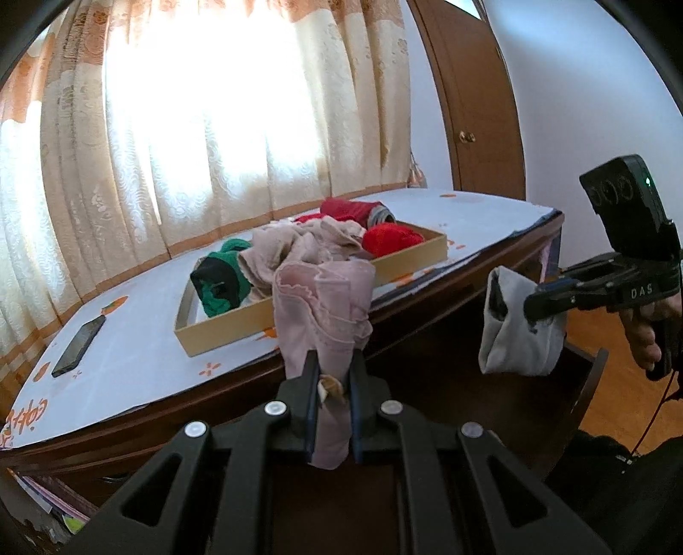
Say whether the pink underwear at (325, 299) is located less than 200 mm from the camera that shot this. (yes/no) Yes.
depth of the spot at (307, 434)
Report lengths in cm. It's roughly 6.8 cm from the lens.
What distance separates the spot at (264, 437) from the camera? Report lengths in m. Roughly 0.062 m from the viewpoint.
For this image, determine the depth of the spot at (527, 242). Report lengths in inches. 13.2 in.
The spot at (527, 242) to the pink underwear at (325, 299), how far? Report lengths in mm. Straight line: 400 mm.
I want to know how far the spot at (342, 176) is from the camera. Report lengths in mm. The spot at (342, 176) sits about 740 mm away.
